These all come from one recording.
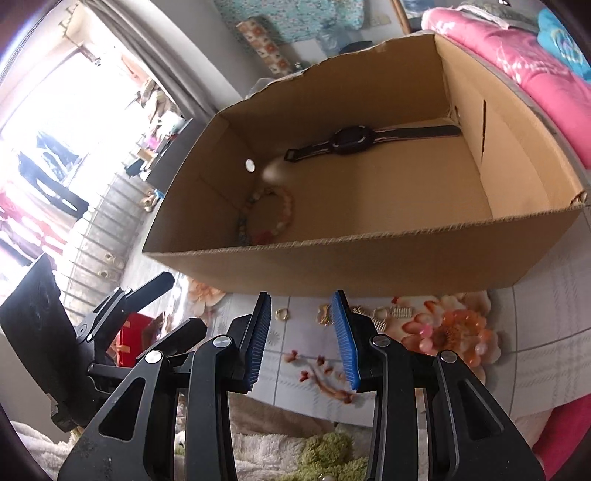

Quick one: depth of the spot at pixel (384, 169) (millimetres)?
203 mm
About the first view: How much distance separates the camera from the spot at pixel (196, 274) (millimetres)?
176 mm
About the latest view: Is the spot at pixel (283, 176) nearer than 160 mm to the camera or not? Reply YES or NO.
NO
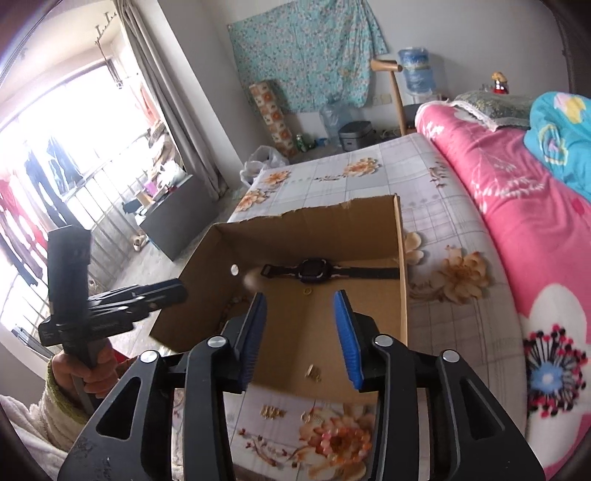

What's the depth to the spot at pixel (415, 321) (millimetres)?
239 mm
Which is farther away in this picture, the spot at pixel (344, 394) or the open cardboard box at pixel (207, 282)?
the open cardboard box at pixel (207, 282)
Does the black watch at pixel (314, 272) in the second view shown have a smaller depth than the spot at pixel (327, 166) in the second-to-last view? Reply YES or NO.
NO
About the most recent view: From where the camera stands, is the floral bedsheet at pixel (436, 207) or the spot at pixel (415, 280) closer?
the spot at pixel (415, 280)
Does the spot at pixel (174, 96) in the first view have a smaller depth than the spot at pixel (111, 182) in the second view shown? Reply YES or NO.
YES
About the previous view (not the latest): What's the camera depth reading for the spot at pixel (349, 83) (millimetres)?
187 mm
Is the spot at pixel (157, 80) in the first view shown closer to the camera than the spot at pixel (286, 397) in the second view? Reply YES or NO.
NO
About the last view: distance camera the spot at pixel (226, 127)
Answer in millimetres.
1583 mm
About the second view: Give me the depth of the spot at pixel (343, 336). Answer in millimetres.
95 mm
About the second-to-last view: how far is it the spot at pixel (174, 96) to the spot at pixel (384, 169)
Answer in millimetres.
1849 mm
